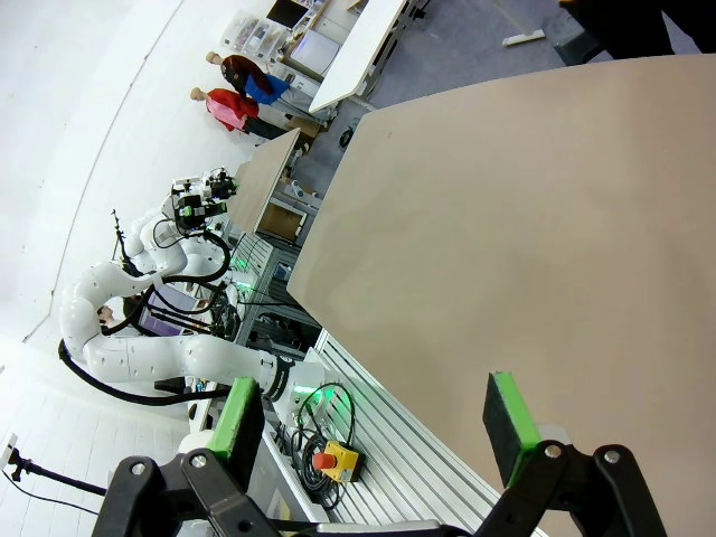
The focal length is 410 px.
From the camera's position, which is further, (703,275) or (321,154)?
(321,154)

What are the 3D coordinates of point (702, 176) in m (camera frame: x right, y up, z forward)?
(0.365, 0.105, 0.315)

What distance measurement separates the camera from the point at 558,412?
388 millimetres

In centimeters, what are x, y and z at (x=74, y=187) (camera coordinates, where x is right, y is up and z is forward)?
(-339.4, 104.1, 393.9)

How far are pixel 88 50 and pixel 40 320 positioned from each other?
130.13 inches

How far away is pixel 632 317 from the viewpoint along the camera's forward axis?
353 millimetres

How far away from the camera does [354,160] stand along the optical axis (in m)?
1.125

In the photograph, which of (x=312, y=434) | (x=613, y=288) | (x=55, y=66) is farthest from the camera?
(x=55, y=66)

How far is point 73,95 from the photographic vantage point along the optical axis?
3.678 meters

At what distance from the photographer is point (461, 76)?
2.492 meters

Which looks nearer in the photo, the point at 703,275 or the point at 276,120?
the point at 703,275

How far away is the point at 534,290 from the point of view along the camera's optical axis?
18.73 inches

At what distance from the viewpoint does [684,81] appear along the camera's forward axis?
346 mm

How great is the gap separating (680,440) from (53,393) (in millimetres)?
4276

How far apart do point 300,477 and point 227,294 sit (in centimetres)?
134.6

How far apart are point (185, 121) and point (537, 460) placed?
5.392 m

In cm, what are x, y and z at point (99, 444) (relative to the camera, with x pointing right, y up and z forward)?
(-224.0, -145.8, 278.3)

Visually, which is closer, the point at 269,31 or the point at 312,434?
the point at 312,434

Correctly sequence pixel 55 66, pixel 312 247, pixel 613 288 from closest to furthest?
pixel 613 288 < pixel 312 247 < pixel 55 66

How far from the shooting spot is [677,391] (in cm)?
28.5

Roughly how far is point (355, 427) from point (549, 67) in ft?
6.411

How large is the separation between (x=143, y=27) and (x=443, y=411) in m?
5.523

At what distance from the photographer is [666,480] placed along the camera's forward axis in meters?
0.258
